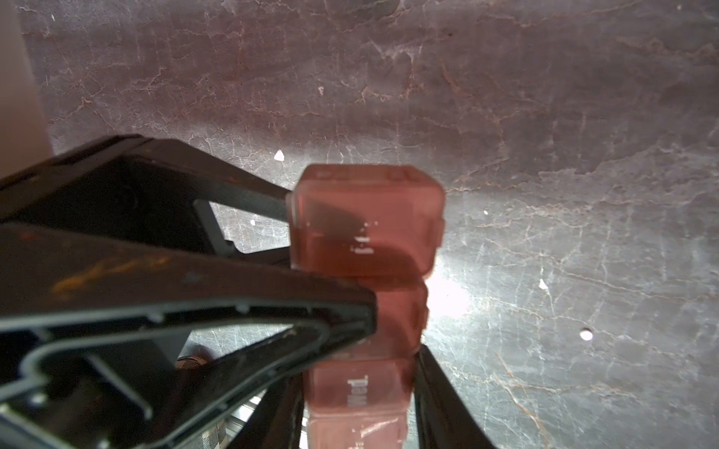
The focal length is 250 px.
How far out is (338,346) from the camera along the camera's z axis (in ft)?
0.22

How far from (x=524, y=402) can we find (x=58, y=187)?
28.6 centimetres

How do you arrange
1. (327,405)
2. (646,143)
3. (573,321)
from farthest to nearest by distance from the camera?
(573,321)
(646,143)
(327,405)

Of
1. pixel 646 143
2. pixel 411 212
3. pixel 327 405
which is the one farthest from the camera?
pixel 646 143

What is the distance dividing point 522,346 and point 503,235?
8.2 cm

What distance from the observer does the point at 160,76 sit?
22.5 centimetres

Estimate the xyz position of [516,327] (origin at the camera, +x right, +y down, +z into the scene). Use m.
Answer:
(0.120, 0.077, 0.189)

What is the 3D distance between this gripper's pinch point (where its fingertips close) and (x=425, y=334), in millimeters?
135

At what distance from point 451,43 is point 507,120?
0.06 metres

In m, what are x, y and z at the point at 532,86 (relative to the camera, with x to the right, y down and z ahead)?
(0.110, -0.077, 0.157)

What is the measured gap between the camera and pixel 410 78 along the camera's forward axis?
174 millimetres

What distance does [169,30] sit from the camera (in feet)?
0.70

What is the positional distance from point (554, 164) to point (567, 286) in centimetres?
8.0

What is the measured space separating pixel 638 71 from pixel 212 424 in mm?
251

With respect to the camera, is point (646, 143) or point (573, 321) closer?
point (646, 143)

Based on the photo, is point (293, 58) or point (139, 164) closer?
point (139, 164)

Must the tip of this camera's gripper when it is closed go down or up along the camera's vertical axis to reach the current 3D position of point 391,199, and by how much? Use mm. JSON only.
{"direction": "up", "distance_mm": 55}

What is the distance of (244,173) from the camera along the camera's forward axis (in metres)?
0.09

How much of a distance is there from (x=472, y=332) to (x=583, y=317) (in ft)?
0.24

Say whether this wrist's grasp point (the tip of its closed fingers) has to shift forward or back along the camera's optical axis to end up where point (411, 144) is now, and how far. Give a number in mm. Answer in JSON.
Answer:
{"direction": "forward", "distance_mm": 88}

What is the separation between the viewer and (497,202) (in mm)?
175

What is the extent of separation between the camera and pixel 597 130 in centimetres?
15.3

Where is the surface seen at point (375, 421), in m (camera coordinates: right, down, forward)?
(0.007, 0.071, 0.094)

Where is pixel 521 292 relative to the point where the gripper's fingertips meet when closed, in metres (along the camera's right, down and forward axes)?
(0.121, 0.000, 0.089)

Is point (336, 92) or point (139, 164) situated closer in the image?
point (139, 164)

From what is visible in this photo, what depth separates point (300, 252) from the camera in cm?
6.7

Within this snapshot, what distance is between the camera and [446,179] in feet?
0.59
